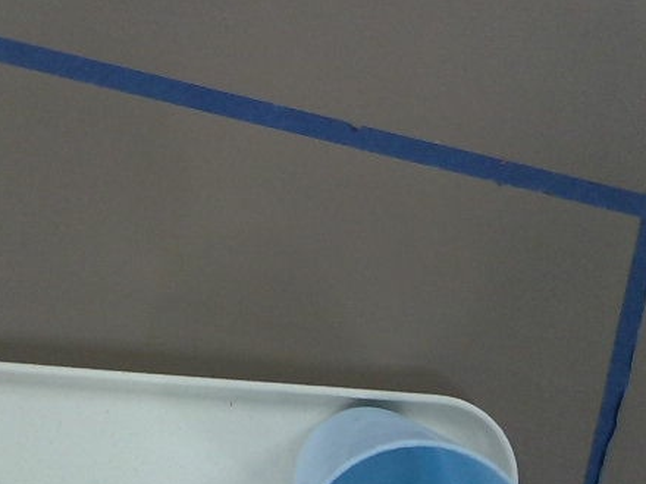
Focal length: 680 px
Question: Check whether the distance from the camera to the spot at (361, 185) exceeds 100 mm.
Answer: Yes

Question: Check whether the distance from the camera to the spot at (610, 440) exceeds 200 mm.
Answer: Yes

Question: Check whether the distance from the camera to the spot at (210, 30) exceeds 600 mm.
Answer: No

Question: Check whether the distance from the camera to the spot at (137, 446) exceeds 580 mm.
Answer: No

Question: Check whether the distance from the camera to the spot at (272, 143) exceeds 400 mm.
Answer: No

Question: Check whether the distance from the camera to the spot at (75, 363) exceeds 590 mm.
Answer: No

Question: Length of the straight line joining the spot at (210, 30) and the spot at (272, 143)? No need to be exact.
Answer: Best guess: 52 mm.

